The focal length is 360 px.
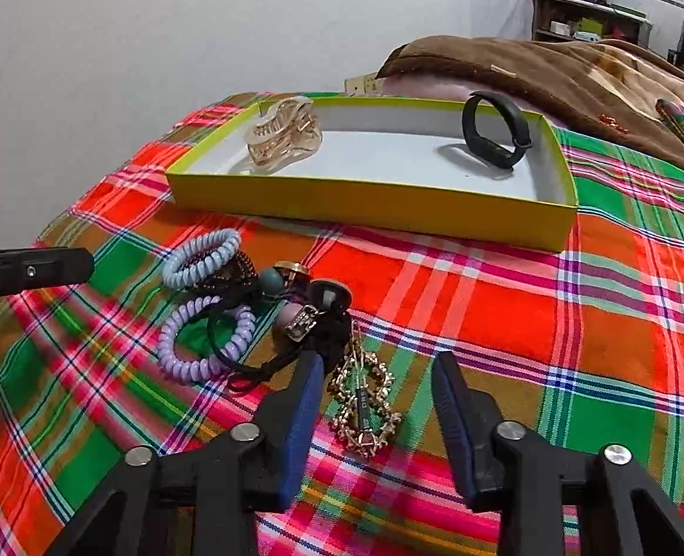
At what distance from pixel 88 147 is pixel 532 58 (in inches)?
39.97

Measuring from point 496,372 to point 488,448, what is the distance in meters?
0.077

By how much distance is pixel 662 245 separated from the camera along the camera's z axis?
0.176 metres

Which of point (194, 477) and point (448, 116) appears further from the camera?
point (448, 116)

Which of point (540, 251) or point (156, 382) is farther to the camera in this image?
point (540, 251)

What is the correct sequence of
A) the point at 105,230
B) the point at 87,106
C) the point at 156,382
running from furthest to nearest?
the point at 87,106 → the point at 105,230 → the point at 156,382

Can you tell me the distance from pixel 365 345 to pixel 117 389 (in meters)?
0.130

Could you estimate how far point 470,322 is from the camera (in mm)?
160

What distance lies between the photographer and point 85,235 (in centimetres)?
25.7

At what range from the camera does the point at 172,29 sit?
71.3cm

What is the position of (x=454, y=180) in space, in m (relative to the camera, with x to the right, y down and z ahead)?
(0.079, -0.070, 0.244)

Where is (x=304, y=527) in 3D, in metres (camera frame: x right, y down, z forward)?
(-0.015, 0.089, 0.108)

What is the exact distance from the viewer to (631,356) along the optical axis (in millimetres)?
128

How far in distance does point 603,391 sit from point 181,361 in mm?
191

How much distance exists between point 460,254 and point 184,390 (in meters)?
0.160

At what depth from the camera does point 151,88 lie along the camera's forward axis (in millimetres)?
772

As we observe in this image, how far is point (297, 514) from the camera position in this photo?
112 millimetres

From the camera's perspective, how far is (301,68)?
102.6 centimetres

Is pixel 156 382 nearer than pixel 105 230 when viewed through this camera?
Yes

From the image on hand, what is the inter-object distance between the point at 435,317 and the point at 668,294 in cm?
14.7

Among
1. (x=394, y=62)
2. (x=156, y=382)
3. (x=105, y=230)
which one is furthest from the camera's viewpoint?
(x=394, y=62)

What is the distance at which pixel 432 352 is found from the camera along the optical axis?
0.505 feet

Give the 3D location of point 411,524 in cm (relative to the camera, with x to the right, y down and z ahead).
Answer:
(2.2, 8.7, 10.5)
